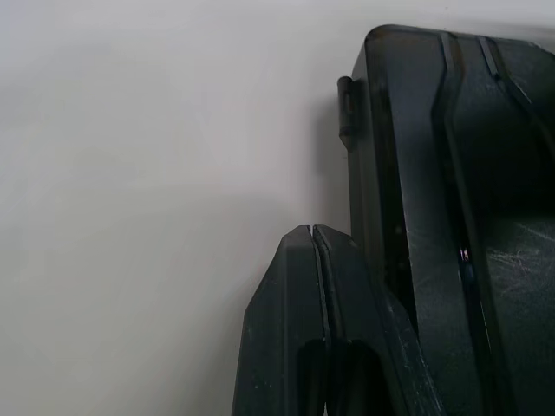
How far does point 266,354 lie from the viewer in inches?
2.23

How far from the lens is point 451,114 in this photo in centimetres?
10.7

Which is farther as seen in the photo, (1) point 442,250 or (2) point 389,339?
(1) point 442,250

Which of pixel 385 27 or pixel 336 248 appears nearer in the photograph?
pixel 336 248

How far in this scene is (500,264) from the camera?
84 mm

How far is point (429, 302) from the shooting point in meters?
0.08

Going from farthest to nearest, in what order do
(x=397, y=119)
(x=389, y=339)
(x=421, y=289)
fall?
(x=397, y=119)
(x=421, y=289)
(x=389, y=339)

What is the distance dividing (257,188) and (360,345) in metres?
0.07

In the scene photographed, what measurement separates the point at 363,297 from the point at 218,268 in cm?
5.3

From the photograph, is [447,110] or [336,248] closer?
[336,248]

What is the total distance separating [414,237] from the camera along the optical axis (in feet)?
0.28

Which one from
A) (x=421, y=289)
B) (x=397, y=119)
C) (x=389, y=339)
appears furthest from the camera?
(x=397, y=119)

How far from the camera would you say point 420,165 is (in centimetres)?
9.6

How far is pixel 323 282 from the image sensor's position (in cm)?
6.7

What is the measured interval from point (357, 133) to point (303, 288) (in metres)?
0.07

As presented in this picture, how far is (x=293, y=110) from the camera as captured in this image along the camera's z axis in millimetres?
136

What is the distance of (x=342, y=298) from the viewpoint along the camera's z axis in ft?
0.20

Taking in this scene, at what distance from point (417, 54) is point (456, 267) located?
7.7 cm

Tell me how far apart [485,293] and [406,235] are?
2.2cm

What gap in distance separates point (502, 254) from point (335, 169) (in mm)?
60

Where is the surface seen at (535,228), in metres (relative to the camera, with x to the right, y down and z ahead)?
(0.068, 0.005, 0.090)

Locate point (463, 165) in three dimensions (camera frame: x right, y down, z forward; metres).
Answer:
(0.053, -0.013, 0.098)

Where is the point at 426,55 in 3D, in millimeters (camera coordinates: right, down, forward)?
(52, -54, 118)
